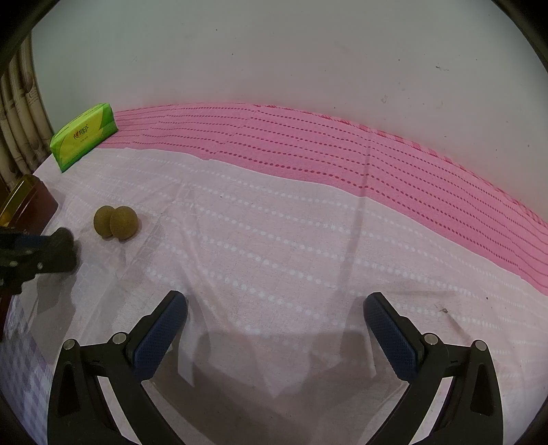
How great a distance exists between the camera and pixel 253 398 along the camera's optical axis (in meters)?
0.080

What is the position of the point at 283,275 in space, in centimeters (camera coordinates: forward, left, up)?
(12.2, -0.5, -2.5)

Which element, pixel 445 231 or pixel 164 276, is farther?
pixel 445 231

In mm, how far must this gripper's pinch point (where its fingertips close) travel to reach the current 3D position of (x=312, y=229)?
47

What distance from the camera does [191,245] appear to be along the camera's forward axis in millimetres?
134

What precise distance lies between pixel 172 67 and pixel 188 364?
0.415m

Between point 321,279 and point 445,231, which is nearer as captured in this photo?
point 321,279

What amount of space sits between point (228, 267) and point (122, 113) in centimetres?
49.4

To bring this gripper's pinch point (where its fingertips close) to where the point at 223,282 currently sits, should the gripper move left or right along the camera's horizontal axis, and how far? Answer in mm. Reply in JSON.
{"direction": "left", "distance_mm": 31}

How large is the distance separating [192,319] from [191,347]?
1.6 cm

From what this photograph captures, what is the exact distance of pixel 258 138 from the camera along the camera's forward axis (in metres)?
0.213

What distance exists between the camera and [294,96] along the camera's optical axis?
246 mm

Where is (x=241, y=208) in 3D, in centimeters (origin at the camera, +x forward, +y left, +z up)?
(15.3, 2.5, 1.7)

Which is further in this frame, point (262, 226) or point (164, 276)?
point (262, 226)

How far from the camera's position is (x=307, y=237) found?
0.138 m

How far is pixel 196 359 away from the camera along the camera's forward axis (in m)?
0.091

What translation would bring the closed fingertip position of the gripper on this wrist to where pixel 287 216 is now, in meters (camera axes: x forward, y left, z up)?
(0.019, -0.008, 0.047)

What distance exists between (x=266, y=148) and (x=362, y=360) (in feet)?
0.649

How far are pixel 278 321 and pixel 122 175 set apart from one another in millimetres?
221

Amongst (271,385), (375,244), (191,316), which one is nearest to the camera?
(271,385)

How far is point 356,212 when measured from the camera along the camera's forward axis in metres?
0.150

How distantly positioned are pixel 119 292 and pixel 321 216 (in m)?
0.153

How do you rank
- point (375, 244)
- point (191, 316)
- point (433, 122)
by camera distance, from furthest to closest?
point (433, 122) → point (375, 244) → point (191, 316)

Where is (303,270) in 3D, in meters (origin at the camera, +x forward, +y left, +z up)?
(0.123, -0.017, -0.023)

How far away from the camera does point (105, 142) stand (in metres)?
0.254

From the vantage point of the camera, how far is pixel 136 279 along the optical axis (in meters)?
0.117

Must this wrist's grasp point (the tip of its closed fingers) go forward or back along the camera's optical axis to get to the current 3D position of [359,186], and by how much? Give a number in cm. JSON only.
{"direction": "forward", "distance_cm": 3.9}
